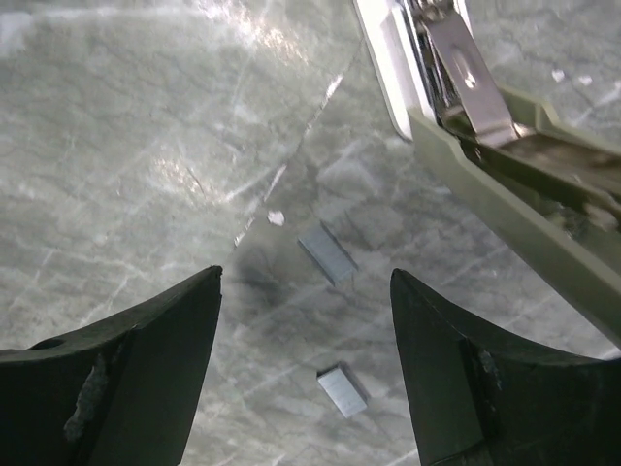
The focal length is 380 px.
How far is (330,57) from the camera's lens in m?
0.142

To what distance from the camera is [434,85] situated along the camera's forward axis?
11.6 centimetres

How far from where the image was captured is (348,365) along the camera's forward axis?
18.0 centimetres

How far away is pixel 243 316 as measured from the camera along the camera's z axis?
0.173 metres

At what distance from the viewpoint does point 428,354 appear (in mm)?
97

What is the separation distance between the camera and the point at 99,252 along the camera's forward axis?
16.6 cm

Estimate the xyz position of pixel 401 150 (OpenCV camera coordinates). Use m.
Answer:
(0.033, -0.032, 0.152)

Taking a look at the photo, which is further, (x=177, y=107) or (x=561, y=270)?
(x=177, y=107)

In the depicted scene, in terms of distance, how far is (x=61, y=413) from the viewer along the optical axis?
60 mm

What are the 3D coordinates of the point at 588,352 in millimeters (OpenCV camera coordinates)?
(127, 57, 176)

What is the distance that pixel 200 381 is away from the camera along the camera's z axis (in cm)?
12.6

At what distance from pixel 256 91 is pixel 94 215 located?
0.087 m

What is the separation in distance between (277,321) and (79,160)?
0.108m

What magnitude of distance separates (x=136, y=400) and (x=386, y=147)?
119mm

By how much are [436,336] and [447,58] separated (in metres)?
0.076

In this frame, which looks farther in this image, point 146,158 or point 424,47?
point 146,158

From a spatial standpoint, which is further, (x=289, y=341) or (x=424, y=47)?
(x=289, y=341)
